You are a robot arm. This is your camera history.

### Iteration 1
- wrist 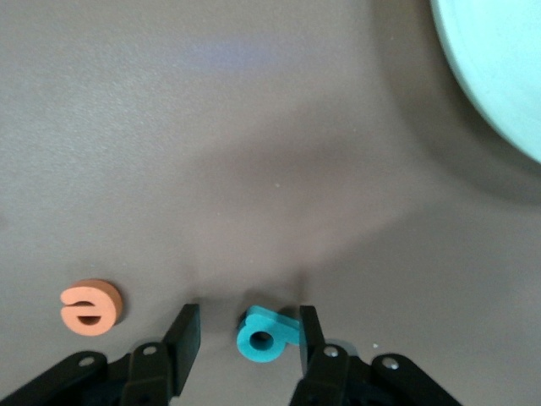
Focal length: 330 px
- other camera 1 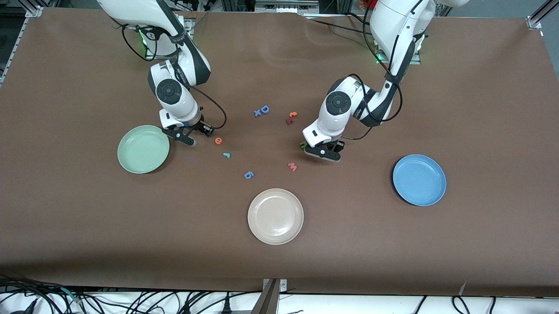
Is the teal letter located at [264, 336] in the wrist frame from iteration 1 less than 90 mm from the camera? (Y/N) N

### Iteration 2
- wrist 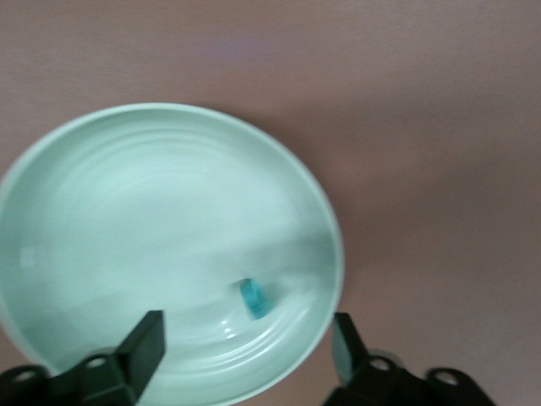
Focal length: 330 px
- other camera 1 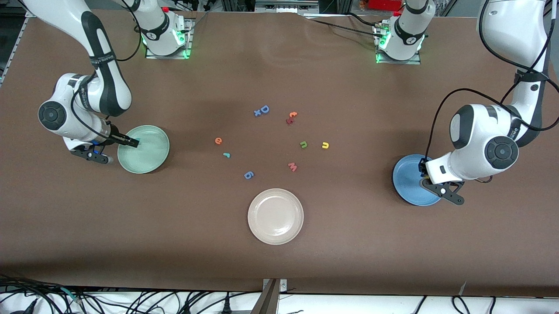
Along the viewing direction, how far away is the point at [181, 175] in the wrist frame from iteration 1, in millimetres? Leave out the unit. 147
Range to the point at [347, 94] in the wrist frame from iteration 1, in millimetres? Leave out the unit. 144
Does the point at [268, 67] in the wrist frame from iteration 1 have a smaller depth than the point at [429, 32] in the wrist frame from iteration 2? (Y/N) Y
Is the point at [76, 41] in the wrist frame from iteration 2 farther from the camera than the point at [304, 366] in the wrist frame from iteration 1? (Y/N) Y
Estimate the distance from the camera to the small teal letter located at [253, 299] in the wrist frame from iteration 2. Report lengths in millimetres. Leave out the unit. 213
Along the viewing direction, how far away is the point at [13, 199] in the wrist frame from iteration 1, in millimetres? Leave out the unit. 146
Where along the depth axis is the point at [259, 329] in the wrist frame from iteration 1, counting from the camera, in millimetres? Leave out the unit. 157
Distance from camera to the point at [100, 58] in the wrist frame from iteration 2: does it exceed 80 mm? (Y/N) Y
